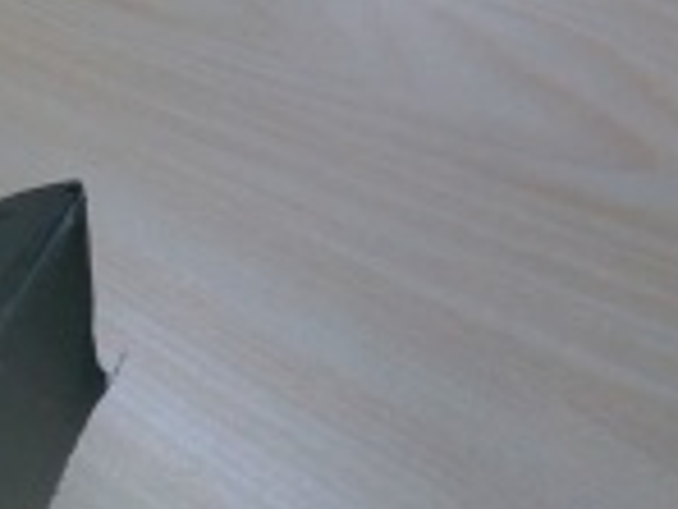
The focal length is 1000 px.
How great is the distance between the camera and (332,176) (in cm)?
20.8

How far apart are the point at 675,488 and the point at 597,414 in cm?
1.7

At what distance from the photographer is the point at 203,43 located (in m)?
0.238

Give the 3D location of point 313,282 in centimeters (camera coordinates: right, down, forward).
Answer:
(-0.5, 0.5, 19.3)

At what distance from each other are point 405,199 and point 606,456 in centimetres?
6.5

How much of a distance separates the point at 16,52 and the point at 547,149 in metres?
0.133

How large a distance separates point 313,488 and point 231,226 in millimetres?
59

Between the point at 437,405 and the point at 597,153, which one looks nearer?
the point at 437,405

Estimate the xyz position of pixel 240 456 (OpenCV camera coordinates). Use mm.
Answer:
(-17, 34, 173)

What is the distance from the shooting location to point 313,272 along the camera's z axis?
19.4cm

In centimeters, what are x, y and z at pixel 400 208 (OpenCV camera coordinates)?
(1.3, -0.9, 20.1)

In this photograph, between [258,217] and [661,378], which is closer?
[661,378]

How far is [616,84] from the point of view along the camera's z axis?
21.4 cm

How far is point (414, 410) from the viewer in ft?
0.572

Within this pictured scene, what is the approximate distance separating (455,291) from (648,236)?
0.038 meters

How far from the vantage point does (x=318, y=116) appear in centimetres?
21.9

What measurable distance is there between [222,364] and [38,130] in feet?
0.262

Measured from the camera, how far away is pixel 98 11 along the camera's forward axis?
9.84 inches

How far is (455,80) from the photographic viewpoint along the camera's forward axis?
221 mm

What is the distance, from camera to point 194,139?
21.9cm
